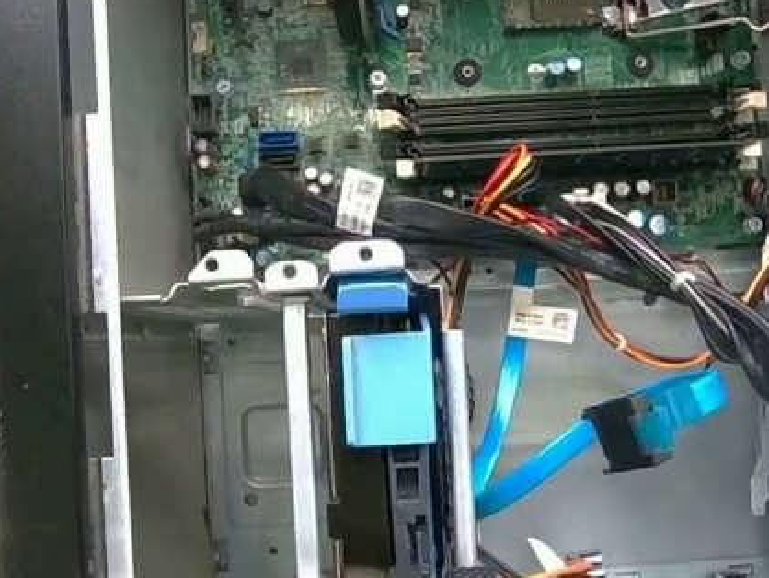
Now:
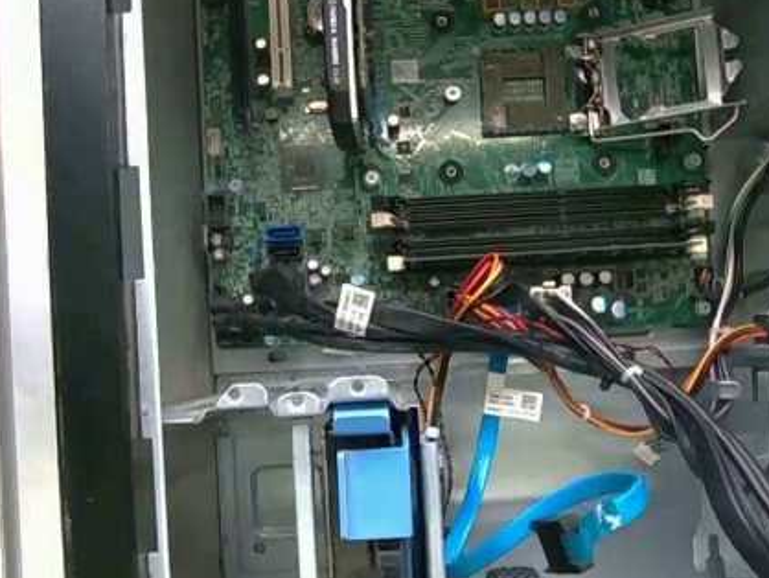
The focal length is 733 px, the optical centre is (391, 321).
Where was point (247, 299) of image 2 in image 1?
[236, 211]
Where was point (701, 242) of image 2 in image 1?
[754, 144]
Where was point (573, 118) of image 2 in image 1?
[605, 12]
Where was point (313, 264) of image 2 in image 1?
[312, 172]
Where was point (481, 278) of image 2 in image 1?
[505, 170]
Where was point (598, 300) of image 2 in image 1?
[635, 214]
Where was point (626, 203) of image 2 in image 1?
[666, 104]
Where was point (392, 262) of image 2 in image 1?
[402, 167]
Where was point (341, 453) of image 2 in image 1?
[347, 339]
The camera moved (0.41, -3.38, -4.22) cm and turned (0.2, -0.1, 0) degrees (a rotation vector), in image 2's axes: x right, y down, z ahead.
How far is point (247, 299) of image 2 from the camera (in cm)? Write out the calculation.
Same point in image 1: (236, 211)
Lens distortion: small
Corrected for the turn = (236, 211) rotated by (-0.2, 0.1, 0) degrees = (237, 214)
Parallax in y = 214 − 299 = -85 px
Pixels from centre = 214 − 321 = -107 px
Depth = (focal length × move down − pixels from centre × move ahead) / parallax = (733 × (-3.38) − (-107) × (-4.22)) / (-85) = (-2477.54 − 451.54) / (-85) = -2929.08 / (-85) = 34.5 cm
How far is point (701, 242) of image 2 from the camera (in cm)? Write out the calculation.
Same point in image 1: (754, 144)
Lens distortion: small
Corrected for the turn = (754, 144) rotated by (-0.2, 0.1, 0) degrees = (755, 147)
Parallax in y = 147 − 242 = -95 px
Pixels from centre = 147 − 321 = -174 px
Depth = (focal length × move down − pixels from centre × move ahead) / parallax = (733 × (-3.38) − (-174) × (-4.22)) / (-95) = (-2477.54 − 734.28) / (-95) = -3211.82 / (-95) = 33.8 cm
